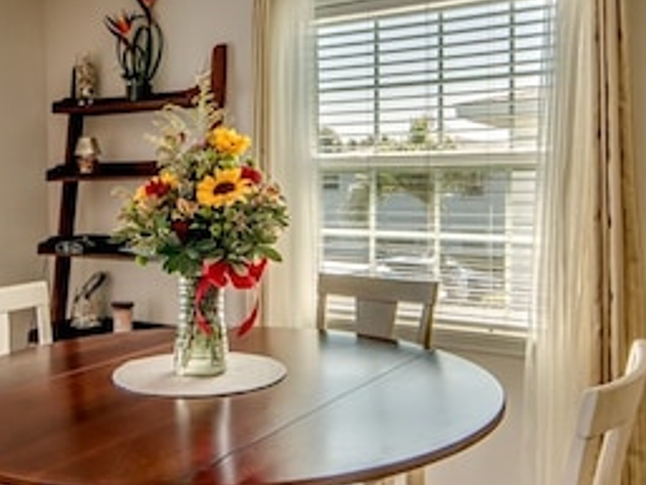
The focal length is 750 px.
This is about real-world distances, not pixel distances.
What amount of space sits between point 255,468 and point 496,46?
5.99 ft

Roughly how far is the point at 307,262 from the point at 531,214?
818 mm

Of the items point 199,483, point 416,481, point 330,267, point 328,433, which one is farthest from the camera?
point 330,267

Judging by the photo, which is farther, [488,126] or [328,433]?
[488,126]

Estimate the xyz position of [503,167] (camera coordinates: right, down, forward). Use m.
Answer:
(0.60, -0.26, 2.58)

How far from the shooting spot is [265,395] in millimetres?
1632

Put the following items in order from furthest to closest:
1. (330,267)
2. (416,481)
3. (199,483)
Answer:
(330,267), (416,481), (199,483)

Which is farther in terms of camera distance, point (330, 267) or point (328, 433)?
point (330, 267)

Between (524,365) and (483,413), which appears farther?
(524,365)

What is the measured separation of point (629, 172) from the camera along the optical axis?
7.59ft

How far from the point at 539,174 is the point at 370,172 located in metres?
0.62

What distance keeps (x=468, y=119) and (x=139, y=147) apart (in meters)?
1.55

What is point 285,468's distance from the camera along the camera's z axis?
1.23 meters

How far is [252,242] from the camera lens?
5.51ft

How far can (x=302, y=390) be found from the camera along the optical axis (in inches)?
66.1

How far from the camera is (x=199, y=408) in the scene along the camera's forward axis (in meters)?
1.54

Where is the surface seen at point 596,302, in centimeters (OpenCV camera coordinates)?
(81, 17, 235)

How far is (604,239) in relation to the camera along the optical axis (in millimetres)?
2334

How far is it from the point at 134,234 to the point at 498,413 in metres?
0.86

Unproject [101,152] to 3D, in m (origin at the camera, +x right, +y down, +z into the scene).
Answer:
(-1.07, -0.44, 3.50)

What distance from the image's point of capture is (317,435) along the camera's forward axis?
1.39 metres

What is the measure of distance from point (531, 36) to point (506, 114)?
265 millimetres

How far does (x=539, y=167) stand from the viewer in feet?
8.11
